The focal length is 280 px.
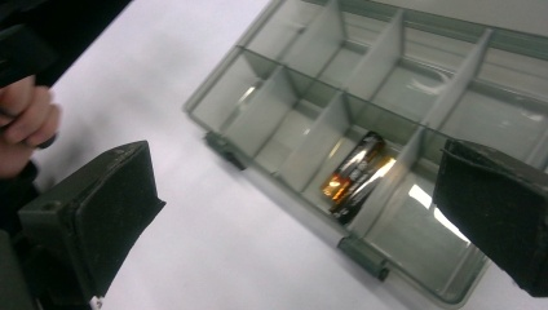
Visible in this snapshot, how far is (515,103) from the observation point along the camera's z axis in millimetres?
162

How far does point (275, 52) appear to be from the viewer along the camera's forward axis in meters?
0.232

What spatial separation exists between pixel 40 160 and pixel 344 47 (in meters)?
0.355

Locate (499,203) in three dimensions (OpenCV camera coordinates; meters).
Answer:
(0.054, 0.012, 0.066)

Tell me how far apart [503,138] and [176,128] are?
9.56 inches

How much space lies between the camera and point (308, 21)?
23.7cm

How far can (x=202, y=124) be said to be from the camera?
0.644 feet

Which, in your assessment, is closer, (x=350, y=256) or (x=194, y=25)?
(x=350, y=256)

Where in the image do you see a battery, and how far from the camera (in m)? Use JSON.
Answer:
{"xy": [356, 175], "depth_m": 0.168}

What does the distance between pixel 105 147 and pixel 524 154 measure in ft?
1.108

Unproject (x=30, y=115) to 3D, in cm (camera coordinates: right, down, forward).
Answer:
(-20.0, -3.2, 22.9)

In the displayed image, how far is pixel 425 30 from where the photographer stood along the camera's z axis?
16.5 centimetres

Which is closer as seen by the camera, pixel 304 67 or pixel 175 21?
pixel 304 67

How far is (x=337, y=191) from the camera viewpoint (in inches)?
6.62

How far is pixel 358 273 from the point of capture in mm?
159

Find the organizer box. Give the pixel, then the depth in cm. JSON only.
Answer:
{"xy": [412, 97], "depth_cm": 18.7}

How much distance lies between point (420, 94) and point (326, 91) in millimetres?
66

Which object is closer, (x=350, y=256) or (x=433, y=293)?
(x=433, y=293)

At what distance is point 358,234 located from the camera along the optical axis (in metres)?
0.129
